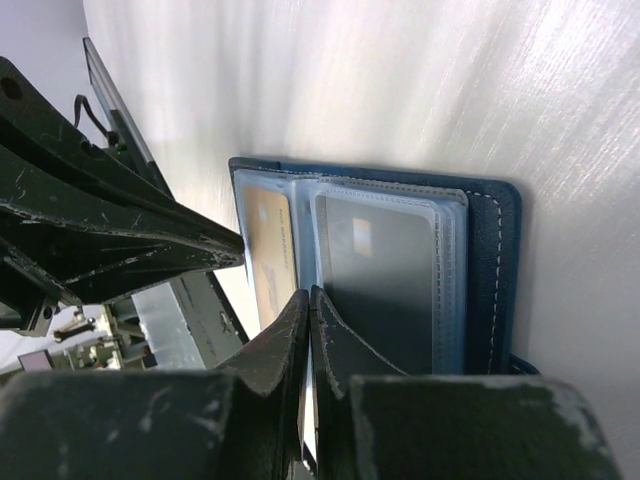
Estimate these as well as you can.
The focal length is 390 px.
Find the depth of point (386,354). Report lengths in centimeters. 12.7 cm
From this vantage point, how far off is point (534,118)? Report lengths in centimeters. 7.7 cm
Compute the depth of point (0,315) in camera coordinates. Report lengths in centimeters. 16.9 cm
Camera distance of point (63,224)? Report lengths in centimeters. 14.4 cm
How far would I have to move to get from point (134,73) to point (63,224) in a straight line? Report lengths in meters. 0.290 m
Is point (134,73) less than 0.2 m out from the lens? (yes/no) no
